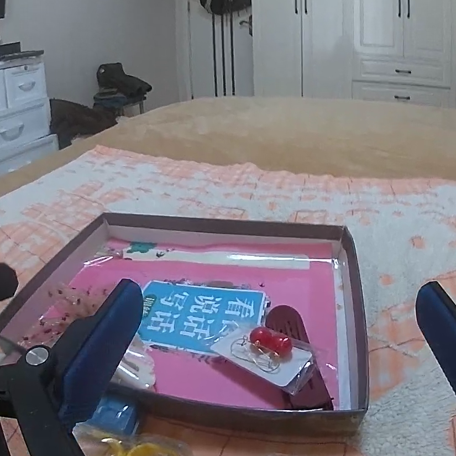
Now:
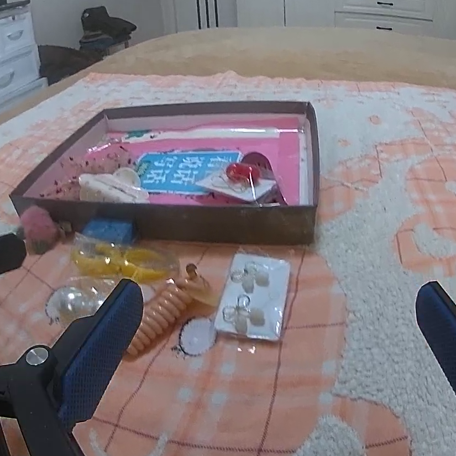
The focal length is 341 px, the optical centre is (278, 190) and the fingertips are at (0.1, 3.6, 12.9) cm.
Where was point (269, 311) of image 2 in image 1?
out of view
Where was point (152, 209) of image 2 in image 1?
[160, 399]
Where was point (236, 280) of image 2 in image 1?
out of view
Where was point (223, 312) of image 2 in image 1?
out of view
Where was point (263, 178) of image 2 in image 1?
[296, 348]
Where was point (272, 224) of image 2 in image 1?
[309, 425]
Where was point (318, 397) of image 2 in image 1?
out of view
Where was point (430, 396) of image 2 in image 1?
out of view
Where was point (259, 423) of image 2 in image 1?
out of view
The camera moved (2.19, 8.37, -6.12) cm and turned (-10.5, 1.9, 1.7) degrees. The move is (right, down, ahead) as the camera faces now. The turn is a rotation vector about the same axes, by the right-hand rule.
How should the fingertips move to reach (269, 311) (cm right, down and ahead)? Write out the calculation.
Same point in image 1: out of view, so can't triangulate
Estimated depth ≈ 20.1 cm
Right of the camera ≈ -0.6 cm
Down from the camera ≈ 7.4 cm
From the fingertips = (right, down, depth) - fingertips = (-0.6, 7.4, 20.1) - (0.1, 3.6, 12.9) = (-0.7, 3.8, 7.2) cm
Between the fingers? no
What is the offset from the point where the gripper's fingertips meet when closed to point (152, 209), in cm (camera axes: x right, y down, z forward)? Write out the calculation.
Same point in image 1: (160, 399)
Lens distortion: too large to triangulate
Estimated depth ≈ 25.3 cm
Right of the camera ≈ -9.8 cm
Down from the camera ≈ 1.5 cm
From the fingertips = (right, down, depth) - fingertips = (-9.8, 1.5, 25.3) - (0.1, 3.6, 12.9) = (-9.9, -2.1, 12.4) cm
Between the fingers? no
